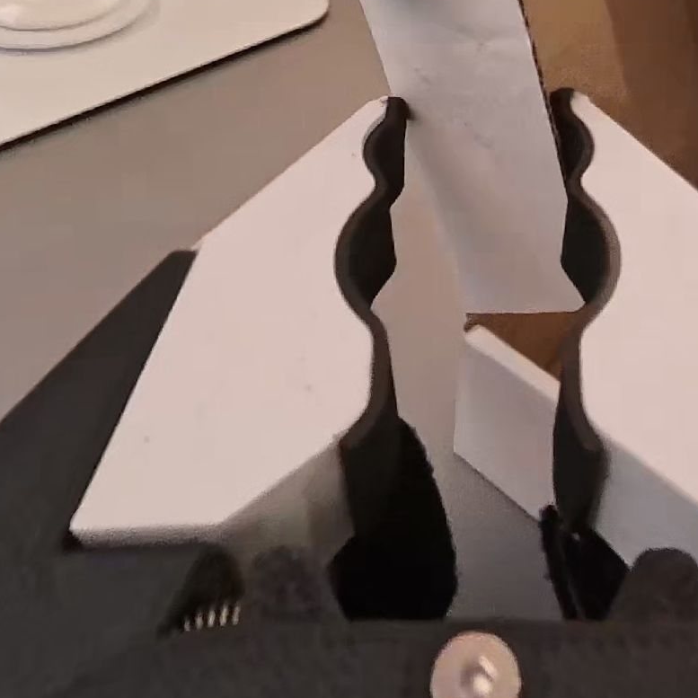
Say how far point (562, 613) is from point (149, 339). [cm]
13.7
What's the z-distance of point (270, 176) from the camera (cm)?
27.9
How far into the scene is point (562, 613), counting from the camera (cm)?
18.5
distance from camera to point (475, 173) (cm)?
13.2
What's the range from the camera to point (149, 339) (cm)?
8.8
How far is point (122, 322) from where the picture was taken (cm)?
9.1
